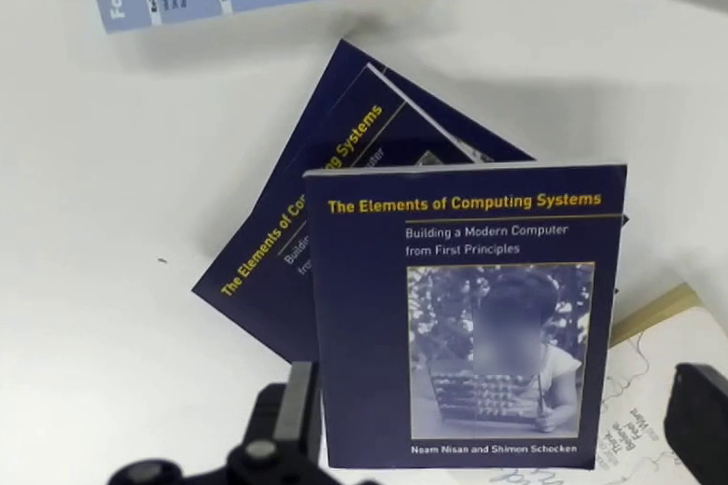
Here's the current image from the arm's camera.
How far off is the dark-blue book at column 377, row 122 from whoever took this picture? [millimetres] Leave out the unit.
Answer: 408
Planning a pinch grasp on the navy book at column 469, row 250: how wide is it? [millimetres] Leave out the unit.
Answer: 199
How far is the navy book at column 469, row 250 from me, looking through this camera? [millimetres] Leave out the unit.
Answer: 417
